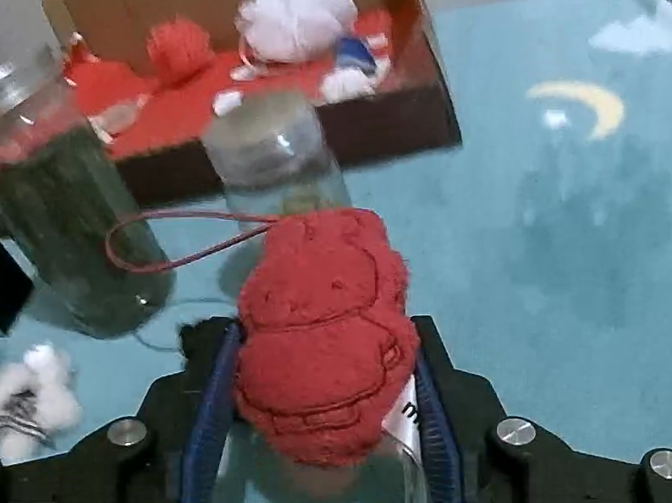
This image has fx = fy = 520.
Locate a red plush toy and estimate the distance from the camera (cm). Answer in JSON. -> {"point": [322, 353], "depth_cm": 9.7}
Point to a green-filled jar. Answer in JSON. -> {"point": [68, 210]}
